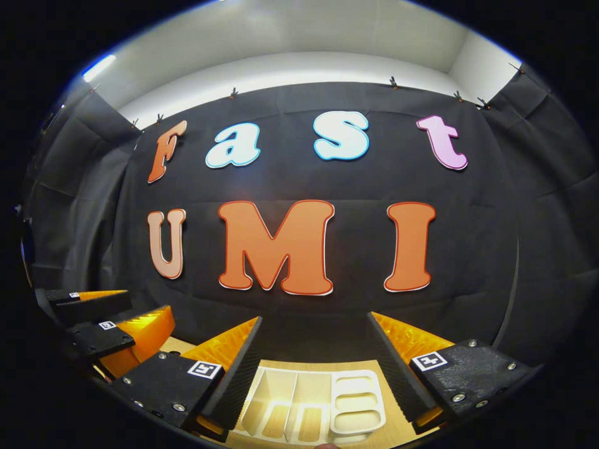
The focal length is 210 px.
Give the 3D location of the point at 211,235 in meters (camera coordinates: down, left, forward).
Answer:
(0.038, 0.277, 0.589)

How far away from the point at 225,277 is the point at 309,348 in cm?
39.3

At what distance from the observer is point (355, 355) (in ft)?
1.774

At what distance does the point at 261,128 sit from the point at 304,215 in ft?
1.321

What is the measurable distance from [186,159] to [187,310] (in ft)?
2.163

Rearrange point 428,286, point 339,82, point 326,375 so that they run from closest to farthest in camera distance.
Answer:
point 326,375 < point 428,286 < point 339,82

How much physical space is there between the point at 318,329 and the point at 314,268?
237 millimetres

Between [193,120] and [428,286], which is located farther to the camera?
[193,120]

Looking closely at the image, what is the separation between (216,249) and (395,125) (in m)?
0.749

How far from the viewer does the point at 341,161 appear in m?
0.545

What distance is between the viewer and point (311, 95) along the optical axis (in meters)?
0.618

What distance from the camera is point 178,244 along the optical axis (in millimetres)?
613

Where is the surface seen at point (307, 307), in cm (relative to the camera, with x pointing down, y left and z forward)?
(27.0, -2.3, 53.3)

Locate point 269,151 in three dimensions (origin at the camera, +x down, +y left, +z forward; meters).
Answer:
(-0.264, 0.098, 0.598)

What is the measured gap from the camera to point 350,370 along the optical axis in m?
0.507

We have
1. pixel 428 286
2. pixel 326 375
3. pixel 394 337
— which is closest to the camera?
pixel 394 337

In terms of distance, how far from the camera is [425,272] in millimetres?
474

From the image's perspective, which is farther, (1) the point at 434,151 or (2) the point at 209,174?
(2) the point at 209,174

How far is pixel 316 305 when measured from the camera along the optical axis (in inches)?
20.79

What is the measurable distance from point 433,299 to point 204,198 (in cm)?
82.2

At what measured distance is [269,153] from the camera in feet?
1.955

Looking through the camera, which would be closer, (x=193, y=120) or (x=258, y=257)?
(x=258, y=257)

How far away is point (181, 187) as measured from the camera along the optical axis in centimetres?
63.9
